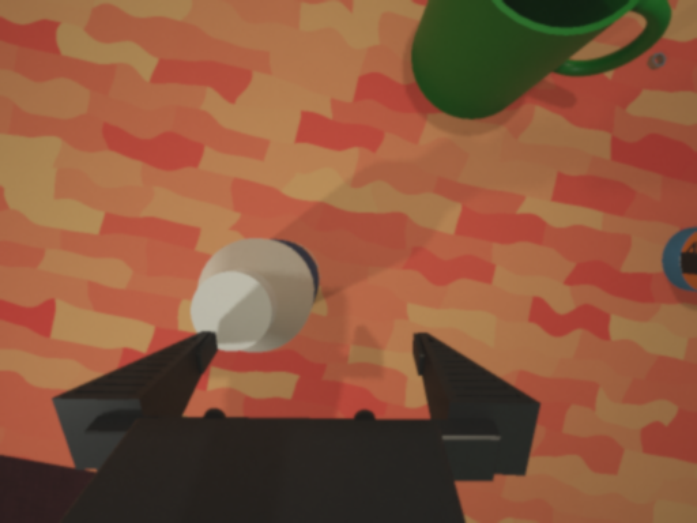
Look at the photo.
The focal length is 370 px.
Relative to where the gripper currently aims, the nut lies 239 millimeters to the right and 120 millimeters up.
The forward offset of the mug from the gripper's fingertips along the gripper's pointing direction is 89 millimeters.
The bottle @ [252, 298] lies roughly 28 millimeters from the fingertips.
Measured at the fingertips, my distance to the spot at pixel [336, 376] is 156 millimeters.
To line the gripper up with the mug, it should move 91 millimeters to the right and 108 millimeters up.
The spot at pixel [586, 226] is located 248 millimeters from the end effector's fingertips.
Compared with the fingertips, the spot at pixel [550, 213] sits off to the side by 162 millimeters to the right.
